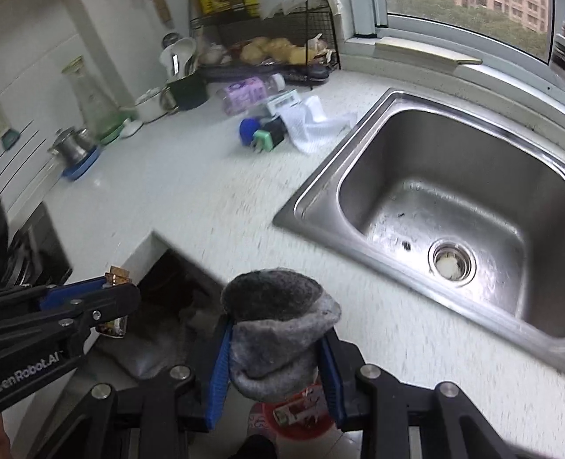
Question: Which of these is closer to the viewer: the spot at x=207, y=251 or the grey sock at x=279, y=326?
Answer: The grey sock at x=279, y=326, by the look of it.

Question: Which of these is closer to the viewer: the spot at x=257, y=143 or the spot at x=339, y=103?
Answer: The spot at x=257, y=143, by the look of it.

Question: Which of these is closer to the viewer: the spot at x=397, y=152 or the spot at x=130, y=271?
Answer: The spot at x=130, y=271, by the look of it.

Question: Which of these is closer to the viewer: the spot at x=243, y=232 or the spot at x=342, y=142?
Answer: The spot at x=243, y=232, by the look of it.

